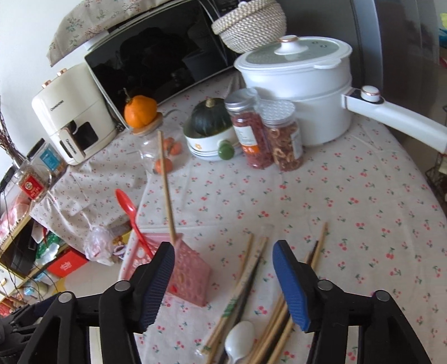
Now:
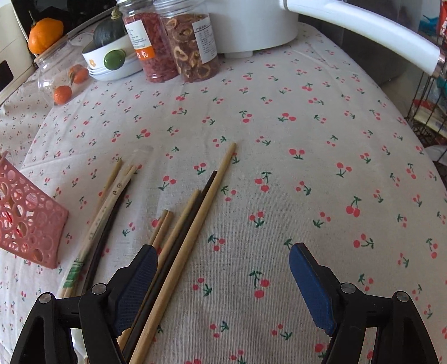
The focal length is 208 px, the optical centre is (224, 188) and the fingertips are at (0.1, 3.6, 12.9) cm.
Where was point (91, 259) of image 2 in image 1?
[241, 297]
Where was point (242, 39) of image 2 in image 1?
[318, 135]
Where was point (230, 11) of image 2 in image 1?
[310, 116]
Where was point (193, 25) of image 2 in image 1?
[291, 136]
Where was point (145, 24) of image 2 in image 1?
[253, 129]
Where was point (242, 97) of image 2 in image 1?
[324, 186]
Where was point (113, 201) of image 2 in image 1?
[256, 261]
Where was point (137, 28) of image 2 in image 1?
[247, 131]
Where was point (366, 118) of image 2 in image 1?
[400, 192]
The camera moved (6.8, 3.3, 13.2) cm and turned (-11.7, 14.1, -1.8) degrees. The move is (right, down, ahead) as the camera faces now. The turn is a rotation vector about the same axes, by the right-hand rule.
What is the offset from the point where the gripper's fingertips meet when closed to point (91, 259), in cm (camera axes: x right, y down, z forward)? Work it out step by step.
Same point in image 1: (241, 297)
Lens distortion: too large to triangulate
Estimated depth ≈ 14.2 cm
Right of the camera ≈ -11.3 cm
Down from the camera ≈ 6.0 cm
From the fingertips = (right, down, depth) − fingertips = (-11.3, 6.0, 14.2) − (0.1, 3.6, 12.9) = (-11.4, 2.4, 1.3) cm
Between the fingers? no
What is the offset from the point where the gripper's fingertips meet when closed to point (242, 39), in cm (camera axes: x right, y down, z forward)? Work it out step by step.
Same point in image 1: (318, 135)
Lens distortion: too large to triangulate
Estimated depth ≈ 22.8 cm
Right of the camera ≈ 2.4 cm
Down from the camera ≈ -20.1 cm
From the fingertips = (right, down, depth) − fingertips = (2.4, -20.1, 22.8) − (0.1, 3.6, 12.9) = (2.3, -23.7, 9.9) cm
Between the fingers? no
